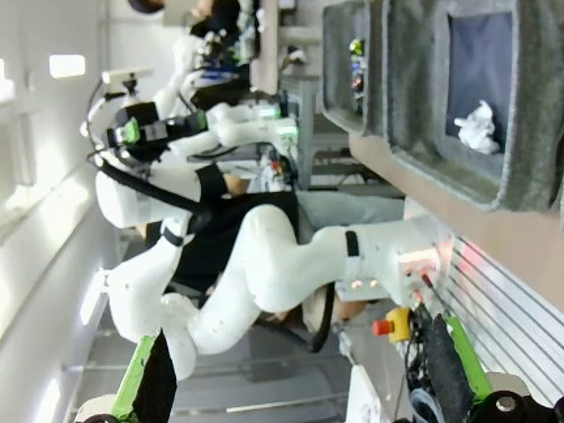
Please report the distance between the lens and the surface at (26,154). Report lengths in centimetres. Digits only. 311.0
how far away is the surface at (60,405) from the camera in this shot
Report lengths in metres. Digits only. 3.174
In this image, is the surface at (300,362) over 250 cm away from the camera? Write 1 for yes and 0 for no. 1
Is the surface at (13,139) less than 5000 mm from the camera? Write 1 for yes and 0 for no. 1
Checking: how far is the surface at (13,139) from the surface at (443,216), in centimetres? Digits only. 313.0
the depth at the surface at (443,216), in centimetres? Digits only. 64.5
